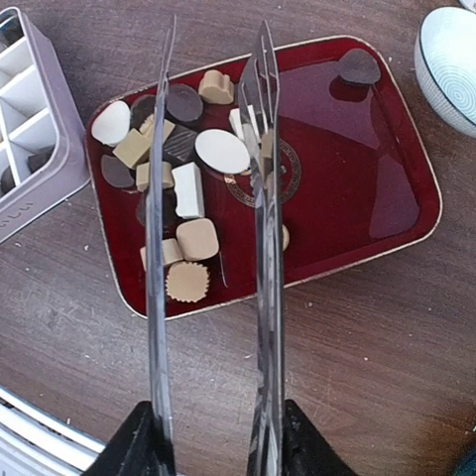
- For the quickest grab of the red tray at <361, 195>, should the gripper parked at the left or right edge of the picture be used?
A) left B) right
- B)
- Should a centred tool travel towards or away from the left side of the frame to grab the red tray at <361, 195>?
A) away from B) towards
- A)
